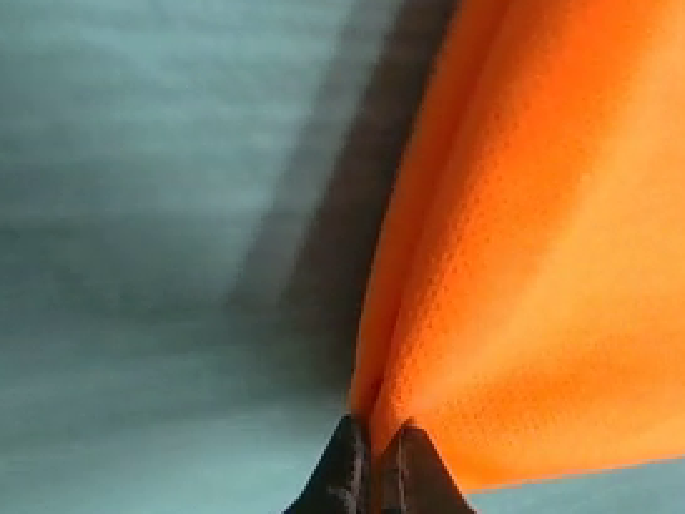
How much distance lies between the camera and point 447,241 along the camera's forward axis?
0.451ft

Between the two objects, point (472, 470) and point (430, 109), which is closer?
point (430, 109)

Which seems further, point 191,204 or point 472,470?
point 472,470

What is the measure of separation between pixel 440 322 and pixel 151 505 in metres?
0.051

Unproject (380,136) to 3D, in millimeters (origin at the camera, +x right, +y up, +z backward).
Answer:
(5, 17, -139)

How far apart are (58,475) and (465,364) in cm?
6.2

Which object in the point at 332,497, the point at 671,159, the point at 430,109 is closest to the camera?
the point at 332,497

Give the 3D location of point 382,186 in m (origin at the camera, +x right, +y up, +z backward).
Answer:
(0.006, 0.010, -0.144)

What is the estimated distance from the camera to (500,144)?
13.5 centimetres

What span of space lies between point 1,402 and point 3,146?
34 millimetres

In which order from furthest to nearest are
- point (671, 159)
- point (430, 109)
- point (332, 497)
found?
1. point (671, 159)
2. point (430, 109)
3. point (332, 497)

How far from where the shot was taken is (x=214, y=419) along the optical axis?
0.146m

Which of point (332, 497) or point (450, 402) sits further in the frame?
point (450, 402)

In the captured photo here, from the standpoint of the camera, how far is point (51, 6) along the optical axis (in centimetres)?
10.3

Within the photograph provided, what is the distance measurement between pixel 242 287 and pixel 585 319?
0.217ft

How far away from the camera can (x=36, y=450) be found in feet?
0.424

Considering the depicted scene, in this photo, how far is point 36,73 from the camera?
0.106 m

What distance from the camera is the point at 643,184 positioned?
162 mm

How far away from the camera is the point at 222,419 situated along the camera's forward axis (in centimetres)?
14.7

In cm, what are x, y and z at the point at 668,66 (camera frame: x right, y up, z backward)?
(5.0, 2.9, -15.0)

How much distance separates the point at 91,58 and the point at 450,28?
5.0 cm

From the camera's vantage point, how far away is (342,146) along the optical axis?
136 millimetres
